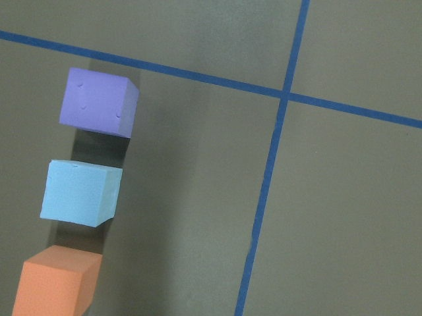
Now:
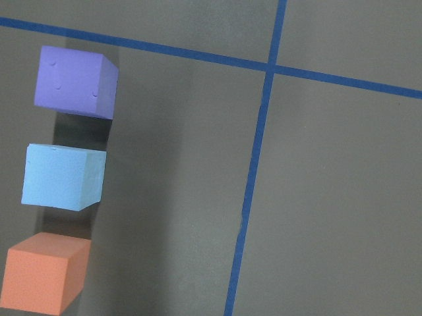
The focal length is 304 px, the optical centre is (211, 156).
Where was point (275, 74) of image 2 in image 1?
[289, 101]
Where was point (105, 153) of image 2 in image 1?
[121, 170]
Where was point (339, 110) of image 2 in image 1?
[349, 139]
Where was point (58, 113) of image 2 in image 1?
[78, 131]
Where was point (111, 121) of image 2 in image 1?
[128, 139]
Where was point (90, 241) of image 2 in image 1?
[102, 256]
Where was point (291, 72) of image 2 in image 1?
[304, 99]
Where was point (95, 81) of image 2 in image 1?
[119, 102]
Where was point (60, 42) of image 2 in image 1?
[84, 62]
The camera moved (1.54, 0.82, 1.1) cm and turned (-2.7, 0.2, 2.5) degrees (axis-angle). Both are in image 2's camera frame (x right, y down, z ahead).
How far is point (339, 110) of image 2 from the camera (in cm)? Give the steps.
Same point in image 1: (349, 139)
Lens distortion: small
With the camera's turn undone = (349, 139) rotated by (2.7, -0.2, -2.5) degrees = (347, 119)
Parallax in y = 119 − 110 = 9 px, too small to triangulate
Depth ≈ 37.6 cm
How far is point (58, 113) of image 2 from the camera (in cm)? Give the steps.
Same point in image 1: (78, 131)
Lens distortion: small
With the camera's turn undone = (78, 131) rotated by (2.7, -0.2, -2.5) degrees = (75, 122)
Parallax in x = 75 − 58 = 17 px
Pixels from centre = 75 − 211 = -136 px
Depth = (focal length × move right − pixels from centre × move ahead) ÷ parallax = (304 × 1.54 − (-136) × 1.1) ÷ 17 = (468.16 − (-149.6)) ÷ 17 = 617.76 ÷ 17 = 36.3 cm
